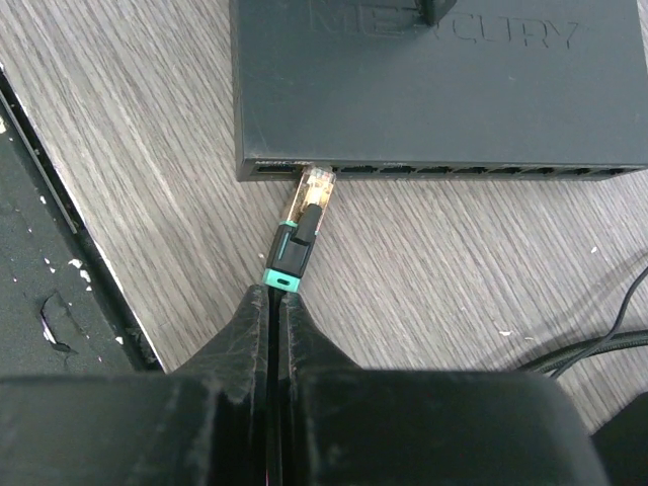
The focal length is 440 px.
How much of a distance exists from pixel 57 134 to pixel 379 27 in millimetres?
114

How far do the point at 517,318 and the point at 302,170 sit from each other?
104mm

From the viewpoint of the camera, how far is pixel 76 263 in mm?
135

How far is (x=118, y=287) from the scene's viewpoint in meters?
0.14

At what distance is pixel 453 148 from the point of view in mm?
152

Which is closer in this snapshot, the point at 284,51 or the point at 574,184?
the point at 284,51

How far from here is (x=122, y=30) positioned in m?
0.15

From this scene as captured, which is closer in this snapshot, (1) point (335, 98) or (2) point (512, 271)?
(1) point (335, 98)

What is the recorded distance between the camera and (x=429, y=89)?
0.15 meters

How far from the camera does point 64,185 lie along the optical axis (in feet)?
0.45

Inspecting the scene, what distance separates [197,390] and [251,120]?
11.0 centimetres

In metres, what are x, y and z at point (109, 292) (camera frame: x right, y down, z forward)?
(-0.071, 0.016, 0.138)

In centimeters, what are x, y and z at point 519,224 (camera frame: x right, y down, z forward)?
(7.9, -0.8, 18.5)

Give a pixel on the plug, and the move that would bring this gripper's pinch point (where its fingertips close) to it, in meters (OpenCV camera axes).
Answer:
[309,208], offset (0.012, -0.031, -0.006)

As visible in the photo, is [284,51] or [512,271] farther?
[512,271]

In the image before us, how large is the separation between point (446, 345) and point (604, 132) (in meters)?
0.10

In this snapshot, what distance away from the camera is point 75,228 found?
0.14 m

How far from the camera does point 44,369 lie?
5.03 inches
